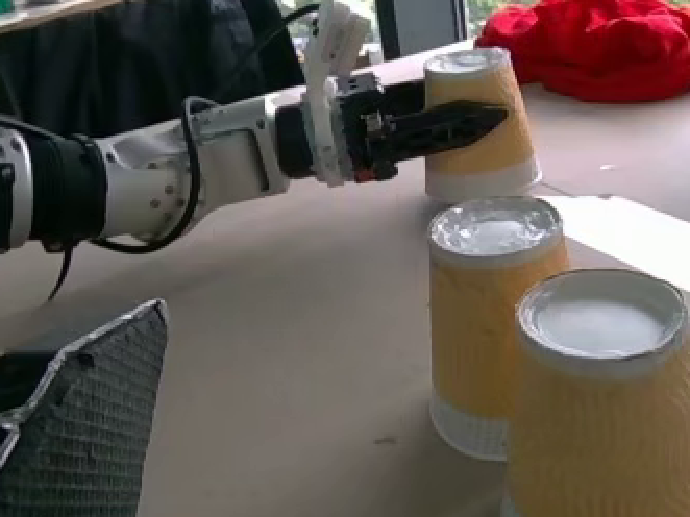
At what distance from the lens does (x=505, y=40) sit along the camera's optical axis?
2.410 ft

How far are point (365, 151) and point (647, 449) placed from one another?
10.86 inches

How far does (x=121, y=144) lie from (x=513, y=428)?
1.015 ft

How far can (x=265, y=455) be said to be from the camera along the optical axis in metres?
0.345

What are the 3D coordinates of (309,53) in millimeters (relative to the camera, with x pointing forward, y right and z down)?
(482, -20, -121)

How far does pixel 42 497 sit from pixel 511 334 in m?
0.246

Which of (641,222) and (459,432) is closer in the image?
(459,432)

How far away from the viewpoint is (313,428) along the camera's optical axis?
1.164 ft

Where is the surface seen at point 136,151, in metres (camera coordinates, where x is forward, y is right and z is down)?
(0.482, -0.121, -0.062)

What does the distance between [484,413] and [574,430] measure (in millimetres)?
70

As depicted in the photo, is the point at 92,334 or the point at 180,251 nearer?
the point at 92,334

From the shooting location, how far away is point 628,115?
626 mm

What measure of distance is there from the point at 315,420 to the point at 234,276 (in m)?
0.168

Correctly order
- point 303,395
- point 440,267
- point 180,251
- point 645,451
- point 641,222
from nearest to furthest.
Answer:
point 645,451 < point 440,267 < point 303,395 < point 641,222 < point 180,251

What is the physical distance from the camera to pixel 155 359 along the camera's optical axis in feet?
0.329

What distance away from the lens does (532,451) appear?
26.1cm

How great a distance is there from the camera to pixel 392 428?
34.3 cm

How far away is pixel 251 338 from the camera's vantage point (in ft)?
1.430

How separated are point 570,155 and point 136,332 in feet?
1.696

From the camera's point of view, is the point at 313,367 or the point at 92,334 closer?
the point at 92,334

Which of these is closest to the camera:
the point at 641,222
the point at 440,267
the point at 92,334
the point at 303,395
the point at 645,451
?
the point at 92,334

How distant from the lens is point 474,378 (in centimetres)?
31.3

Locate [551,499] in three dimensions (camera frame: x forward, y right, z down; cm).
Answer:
(25.6, 6.5, 7.6)
